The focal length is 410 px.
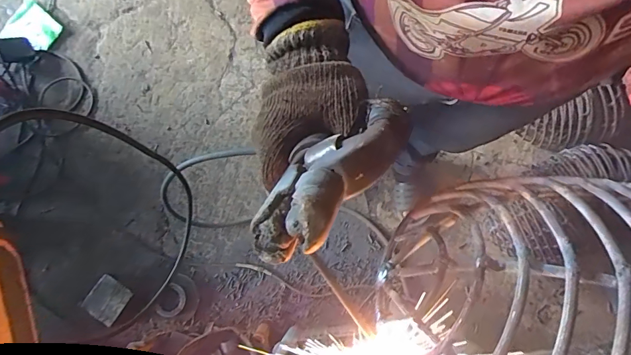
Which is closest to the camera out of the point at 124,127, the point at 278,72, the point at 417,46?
the point at 417,46

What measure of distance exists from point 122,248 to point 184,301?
26.4cm

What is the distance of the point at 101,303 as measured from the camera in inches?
39.33

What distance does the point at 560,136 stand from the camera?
1.118 meters

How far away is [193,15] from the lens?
4.325 feet

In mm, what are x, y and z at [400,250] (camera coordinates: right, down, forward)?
(53, 45, 254)

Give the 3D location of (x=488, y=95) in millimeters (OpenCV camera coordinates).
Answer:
(129, -61, 303)

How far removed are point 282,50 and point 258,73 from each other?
99.1cm

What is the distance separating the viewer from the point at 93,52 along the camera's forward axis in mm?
1294

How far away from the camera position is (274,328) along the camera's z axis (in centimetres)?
106.0

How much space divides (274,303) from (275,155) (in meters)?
0.883

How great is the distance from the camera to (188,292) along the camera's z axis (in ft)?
3.577

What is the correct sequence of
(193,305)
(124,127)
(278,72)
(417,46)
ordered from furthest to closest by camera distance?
1. (124,127)
2. (193,305)
3. (278,72)
4. (417,46)

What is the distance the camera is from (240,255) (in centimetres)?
113.3

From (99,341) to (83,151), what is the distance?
55.2 centimetres

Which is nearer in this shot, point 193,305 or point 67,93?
point 193,305

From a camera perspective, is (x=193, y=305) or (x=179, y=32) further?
(x=179, y=32)

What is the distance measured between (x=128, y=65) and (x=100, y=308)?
0.740 meters

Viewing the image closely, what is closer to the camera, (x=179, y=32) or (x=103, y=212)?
(x=103, y=212)

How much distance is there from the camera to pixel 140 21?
1.308 metres

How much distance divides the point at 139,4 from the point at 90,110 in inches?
15.35

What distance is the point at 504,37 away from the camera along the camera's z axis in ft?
0.734

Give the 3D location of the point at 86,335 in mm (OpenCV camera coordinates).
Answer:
(-581, 401, 1028)
